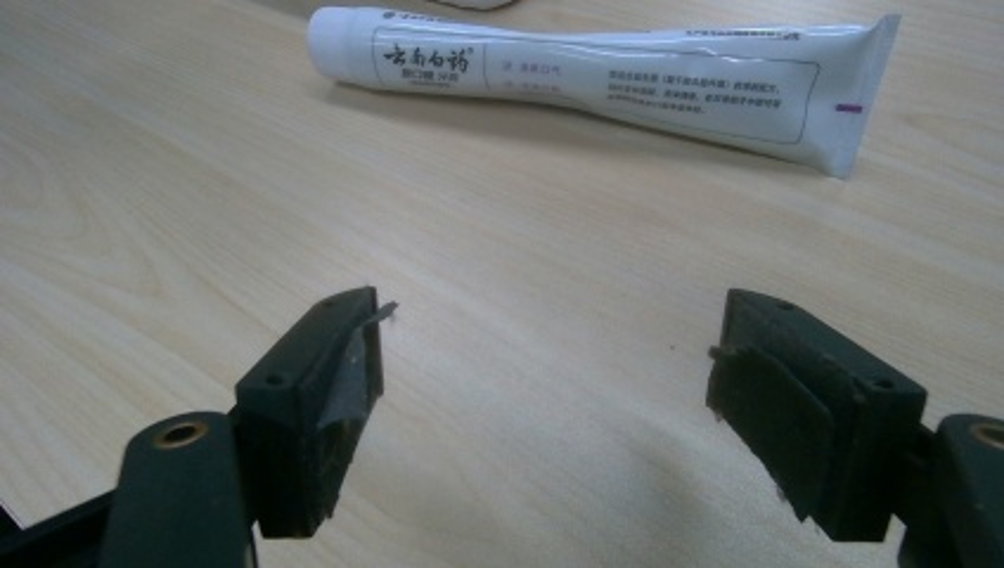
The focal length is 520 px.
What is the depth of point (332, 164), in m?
0.190
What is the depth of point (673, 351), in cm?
14.1
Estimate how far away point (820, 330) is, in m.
0.077
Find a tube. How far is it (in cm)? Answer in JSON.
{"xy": [593, 76], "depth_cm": 16.8}
